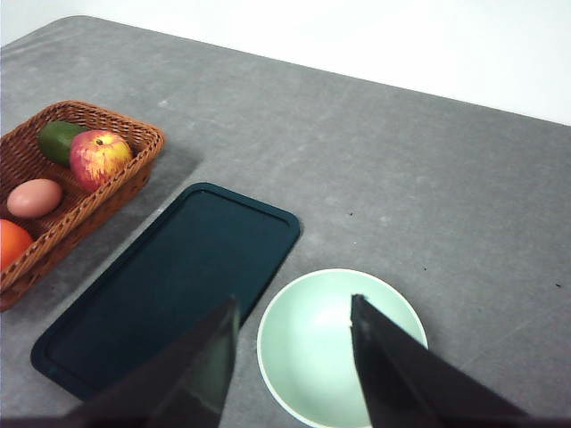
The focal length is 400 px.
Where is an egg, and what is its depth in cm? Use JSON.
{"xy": [34, 198], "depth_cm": 46.3}
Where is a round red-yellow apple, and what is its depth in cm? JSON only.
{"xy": [100, 153], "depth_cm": 46.1}
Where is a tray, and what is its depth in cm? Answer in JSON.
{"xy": [217, 245], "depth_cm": 45.6}
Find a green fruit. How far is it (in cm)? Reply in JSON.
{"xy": [56, 135], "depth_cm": 50.9}
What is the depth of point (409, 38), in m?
0.609
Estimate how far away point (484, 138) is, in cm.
57.3
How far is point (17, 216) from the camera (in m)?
0.467
